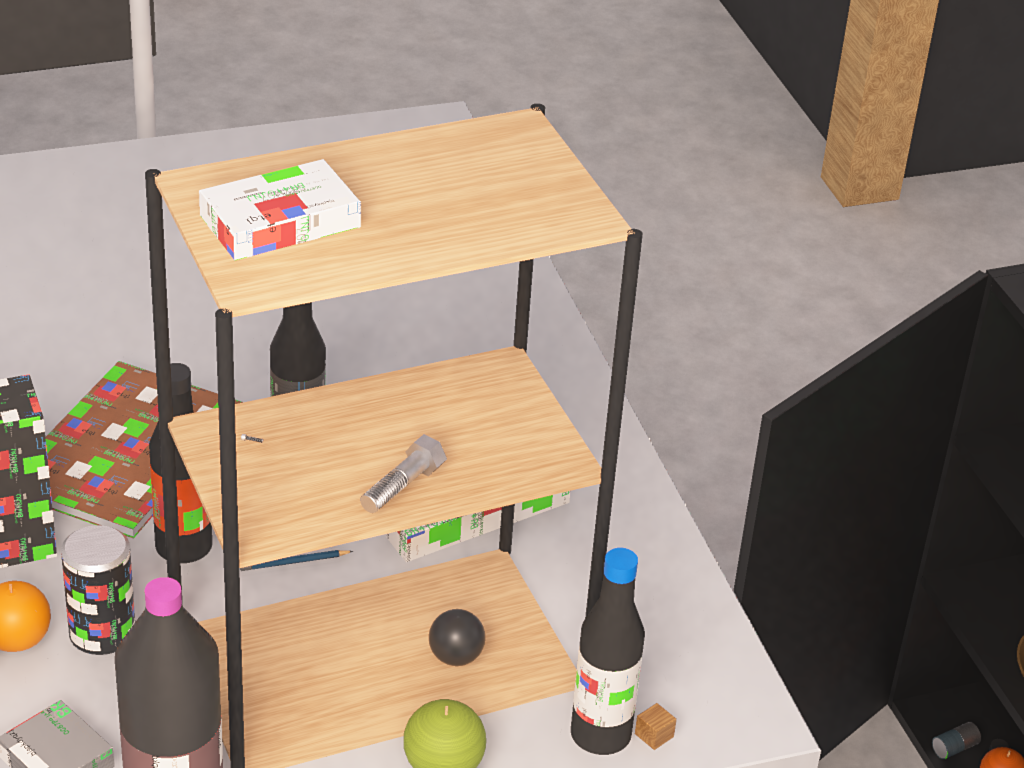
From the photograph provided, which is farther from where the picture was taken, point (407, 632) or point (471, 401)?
point (407, 632)

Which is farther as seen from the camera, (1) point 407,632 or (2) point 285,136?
(2) point 285,136

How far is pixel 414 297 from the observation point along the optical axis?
8.855 feet

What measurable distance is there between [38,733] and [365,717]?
31.0 centimetres

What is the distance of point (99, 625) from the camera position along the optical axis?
217.4 cm

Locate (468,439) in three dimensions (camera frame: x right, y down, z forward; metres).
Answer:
(-0.040, 0.052, 2.066)

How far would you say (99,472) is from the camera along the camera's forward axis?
239.7 cm

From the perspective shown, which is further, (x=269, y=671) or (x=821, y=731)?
(x=821, y=731)

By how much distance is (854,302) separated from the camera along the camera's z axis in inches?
156.63

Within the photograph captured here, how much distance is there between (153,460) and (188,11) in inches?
101.49

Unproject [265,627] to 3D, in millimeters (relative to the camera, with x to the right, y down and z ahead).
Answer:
(-249, 246, 2241)

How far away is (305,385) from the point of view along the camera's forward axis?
2381 mm

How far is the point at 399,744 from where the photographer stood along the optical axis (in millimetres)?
2137

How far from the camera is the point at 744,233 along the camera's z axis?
13.546ft

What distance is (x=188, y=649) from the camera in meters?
1.86

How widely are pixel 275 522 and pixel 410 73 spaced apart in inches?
104.49

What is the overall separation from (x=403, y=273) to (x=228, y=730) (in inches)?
22.28
